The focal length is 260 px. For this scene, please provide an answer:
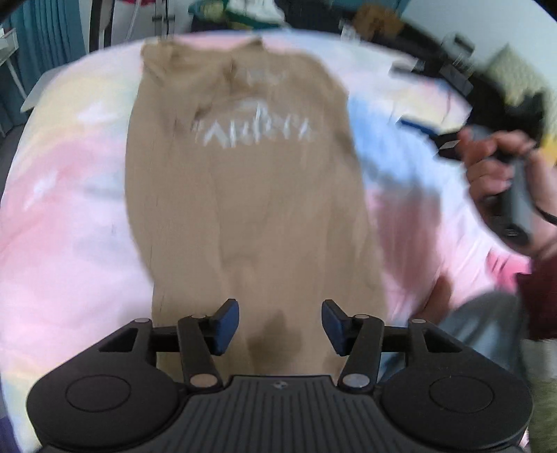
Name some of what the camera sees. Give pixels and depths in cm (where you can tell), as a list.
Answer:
- pastel bedspread (70, 227): 26.0 cm
- tan T-shirt (251, 216)

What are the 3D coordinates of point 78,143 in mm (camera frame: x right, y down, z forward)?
(-344, -161, 318)

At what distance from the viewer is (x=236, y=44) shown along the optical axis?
551 mm

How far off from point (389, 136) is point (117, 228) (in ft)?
1.693

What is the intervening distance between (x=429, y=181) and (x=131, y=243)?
51.5 centimetres

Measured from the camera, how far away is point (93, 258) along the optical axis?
253 millimetres

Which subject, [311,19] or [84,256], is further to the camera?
[311,19]

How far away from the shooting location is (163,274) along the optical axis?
0.266m

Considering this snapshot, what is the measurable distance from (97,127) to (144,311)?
33.5cm

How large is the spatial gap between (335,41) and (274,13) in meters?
0.600

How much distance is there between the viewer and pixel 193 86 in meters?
0.404

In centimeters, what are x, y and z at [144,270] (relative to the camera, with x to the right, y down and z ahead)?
(-15.5, 3.6, 26.4)

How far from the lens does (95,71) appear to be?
391 millimetres

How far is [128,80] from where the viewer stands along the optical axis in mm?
402

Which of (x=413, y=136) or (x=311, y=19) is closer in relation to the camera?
(x=413, y=136)

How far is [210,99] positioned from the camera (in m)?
0.395

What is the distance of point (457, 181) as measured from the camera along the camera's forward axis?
0.490 meters
